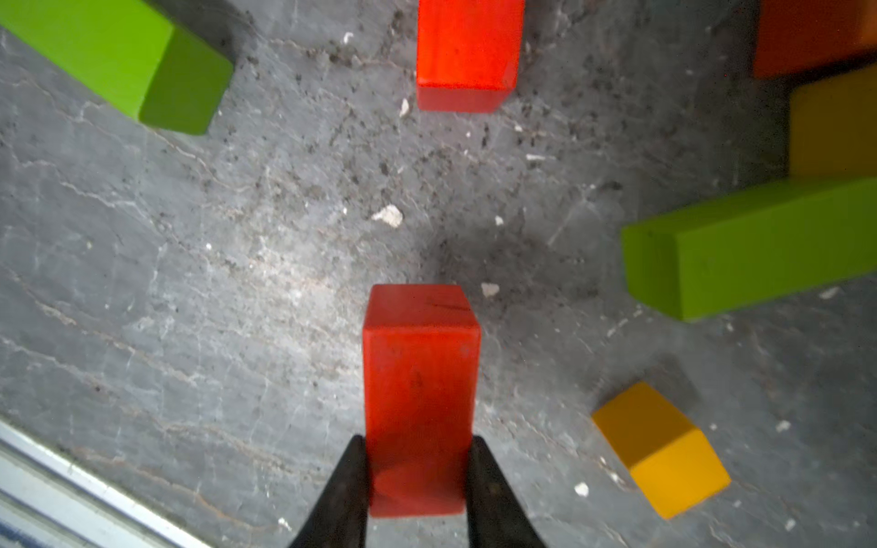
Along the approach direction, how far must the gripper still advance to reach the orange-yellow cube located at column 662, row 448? 14 millimetres
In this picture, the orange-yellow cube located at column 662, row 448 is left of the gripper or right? Right
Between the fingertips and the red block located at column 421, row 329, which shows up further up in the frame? The red block located at column 421, row 329
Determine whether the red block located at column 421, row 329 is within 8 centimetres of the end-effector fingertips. Yes
